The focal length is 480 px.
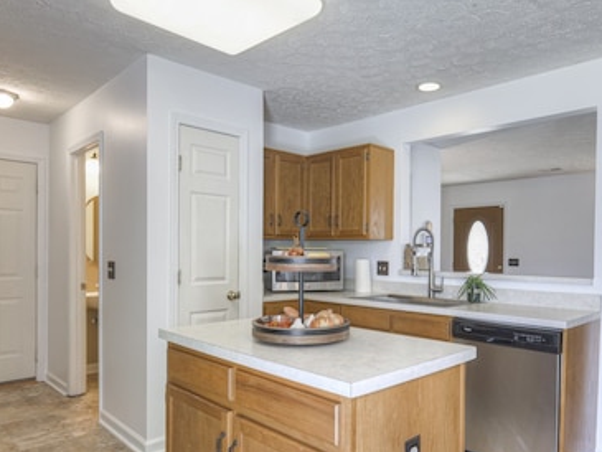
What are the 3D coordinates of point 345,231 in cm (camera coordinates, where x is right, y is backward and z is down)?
(39, -405, 6)

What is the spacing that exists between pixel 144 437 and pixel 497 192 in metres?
6.26

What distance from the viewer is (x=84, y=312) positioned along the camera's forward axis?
421 centimetres

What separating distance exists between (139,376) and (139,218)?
99 cm

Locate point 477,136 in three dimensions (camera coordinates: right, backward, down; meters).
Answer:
(1.38, -3.71, -0.69)

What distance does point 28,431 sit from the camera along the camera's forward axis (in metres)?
3.27

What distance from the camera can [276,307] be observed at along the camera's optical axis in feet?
12.4

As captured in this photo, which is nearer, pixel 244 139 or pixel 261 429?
pixel 261 429

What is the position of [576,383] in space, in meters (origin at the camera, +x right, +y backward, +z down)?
(1.53, -2.53, 0.88)

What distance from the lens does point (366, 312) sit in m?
3.37

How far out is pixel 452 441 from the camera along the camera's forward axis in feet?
5.10

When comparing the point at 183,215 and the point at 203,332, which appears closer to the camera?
the point at 203,332

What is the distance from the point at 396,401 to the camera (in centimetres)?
135

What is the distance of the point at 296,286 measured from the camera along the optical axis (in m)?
3.89

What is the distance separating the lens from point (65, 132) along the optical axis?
4.28 m

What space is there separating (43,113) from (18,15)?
190cm

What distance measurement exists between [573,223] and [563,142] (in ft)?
7.21

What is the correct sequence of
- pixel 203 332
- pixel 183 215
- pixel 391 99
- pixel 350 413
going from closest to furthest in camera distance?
pixel 350 413, pixel 203 332, pixel 183 215, pixel 391 99

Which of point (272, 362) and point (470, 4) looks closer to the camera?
point (272, 362)

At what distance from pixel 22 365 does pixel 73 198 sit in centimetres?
171

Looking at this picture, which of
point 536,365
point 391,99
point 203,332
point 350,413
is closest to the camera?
point 350,413

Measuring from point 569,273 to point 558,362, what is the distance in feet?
16.1

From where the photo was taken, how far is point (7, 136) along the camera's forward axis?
449cm
